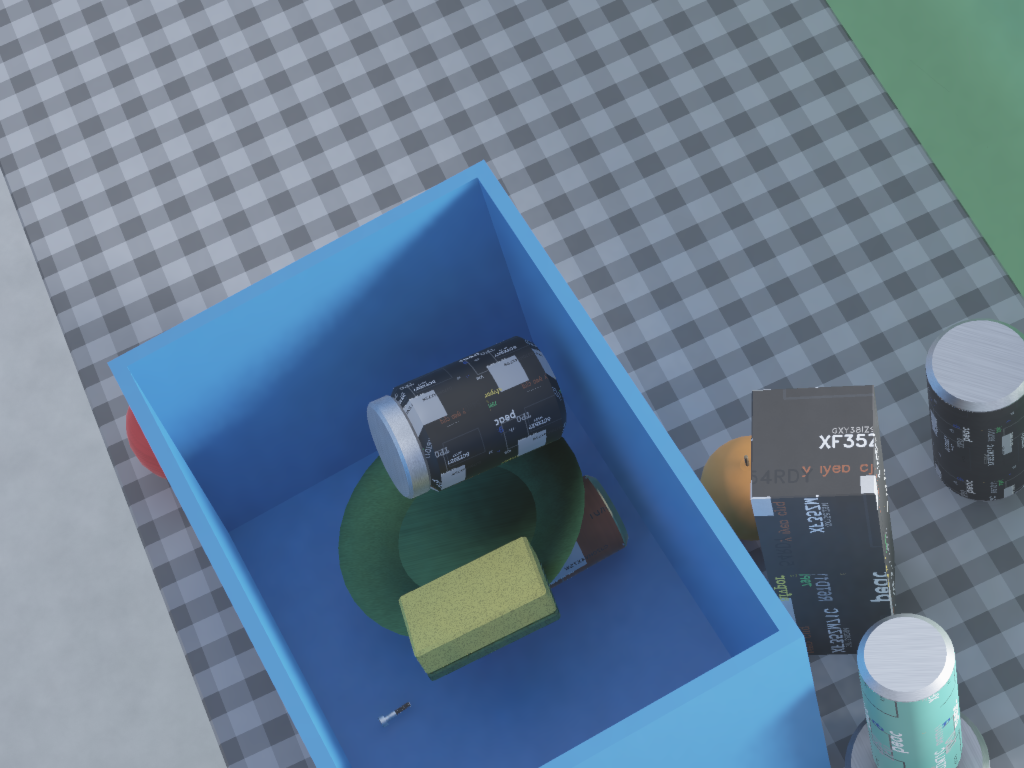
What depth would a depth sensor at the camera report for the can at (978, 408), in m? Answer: around 1.49 m
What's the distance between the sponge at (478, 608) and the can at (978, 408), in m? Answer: around 0.32 m
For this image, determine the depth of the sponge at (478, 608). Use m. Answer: around 1.49 m
